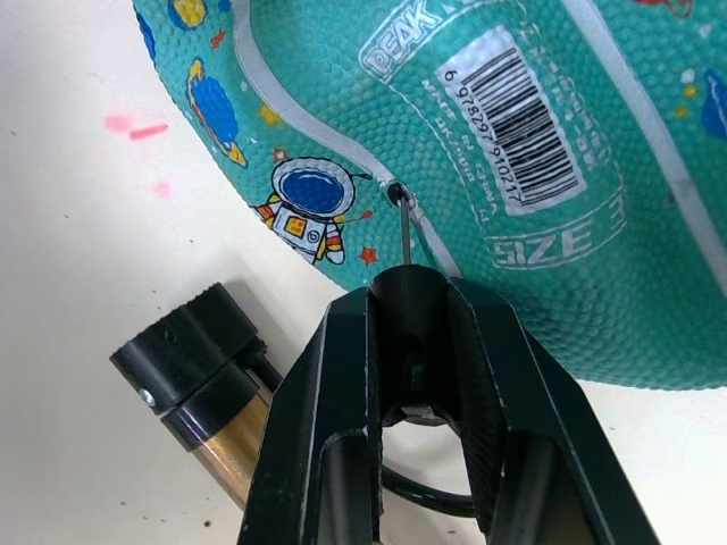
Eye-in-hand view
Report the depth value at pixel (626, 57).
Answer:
about 0.075 m
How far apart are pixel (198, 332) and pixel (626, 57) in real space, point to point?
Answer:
about 0.142 m
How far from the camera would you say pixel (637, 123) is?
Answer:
about 0.077 m
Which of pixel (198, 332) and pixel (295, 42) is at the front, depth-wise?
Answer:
pixel (295, 42)
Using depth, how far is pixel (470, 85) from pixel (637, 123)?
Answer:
about 0.030 m
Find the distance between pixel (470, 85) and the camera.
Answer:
about 0.079 m
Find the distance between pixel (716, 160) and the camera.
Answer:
about 0.075 m
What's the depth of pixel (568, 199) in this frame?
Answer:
about 0.081 m
